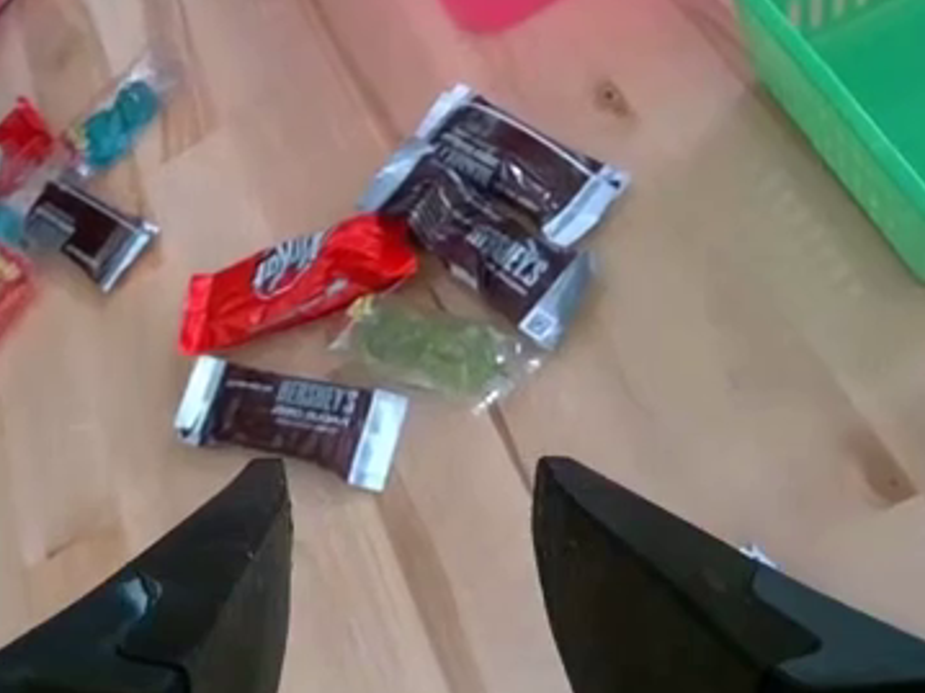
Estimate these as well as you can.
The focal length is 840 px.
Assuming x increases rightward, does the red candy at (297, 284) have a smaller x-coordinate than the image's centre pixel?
Yes
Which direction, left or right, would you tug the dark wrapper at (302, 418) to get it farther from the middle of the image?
Left
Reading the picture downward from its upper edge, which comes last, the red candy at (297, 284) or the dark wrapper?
The dark wrapper
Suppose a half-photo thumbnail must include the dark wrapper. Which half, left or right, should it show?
Left
